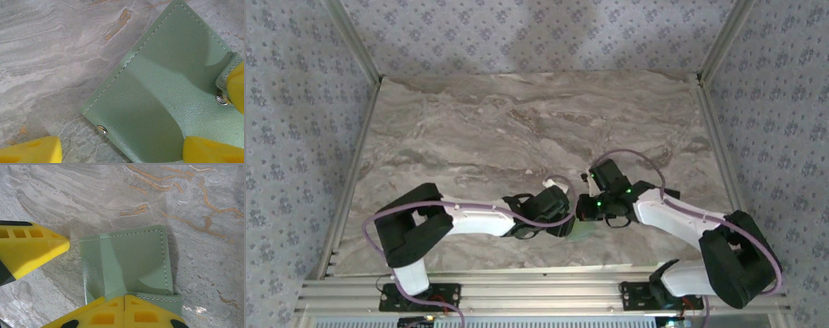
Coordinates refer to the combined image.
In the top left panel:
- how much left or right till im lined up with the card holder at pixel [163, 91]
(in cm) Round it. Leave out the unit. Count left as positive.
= -2
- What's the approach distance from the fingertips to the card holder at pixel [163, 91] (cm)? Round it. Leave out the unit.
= 1
